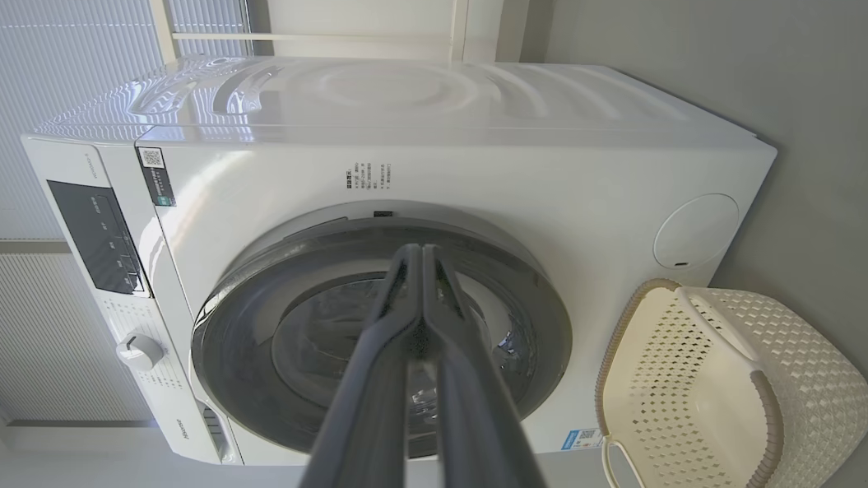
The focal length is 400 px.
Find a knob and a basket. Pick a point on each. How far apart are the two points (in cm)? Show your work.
Knob: pixel (141, 353), depth ≈ 49.7 cm
Basket: pixel (736, 402), depth ≈ 49.8 cm
Offset across the image ≈ 75.7 cm
Depth offset = 49.8 - 49.7 = 0.1 cm
Distance = √(offset across the image² + depth offset²) = √(75.7² + 0.1²) = 75.7 cm
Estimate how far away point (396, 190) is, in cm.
40.8
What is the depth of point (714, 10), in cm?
51.8
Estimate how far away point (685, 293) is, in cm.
40.8
